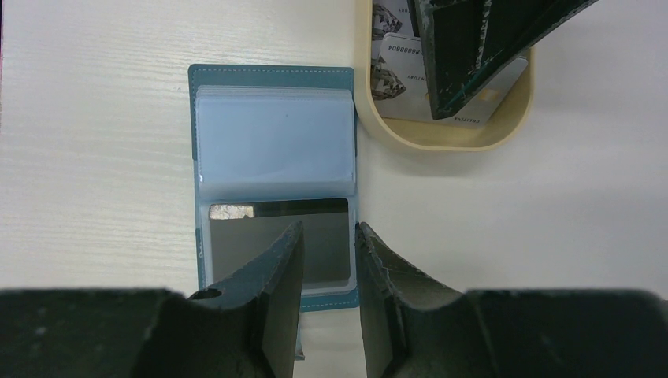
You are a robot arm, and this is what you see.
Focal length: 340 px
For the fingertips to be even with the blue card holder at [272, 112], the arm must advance 87 mm.
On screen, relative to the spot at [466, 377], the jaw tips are higher.
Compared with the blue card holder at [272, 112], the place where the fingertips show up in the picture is lower.
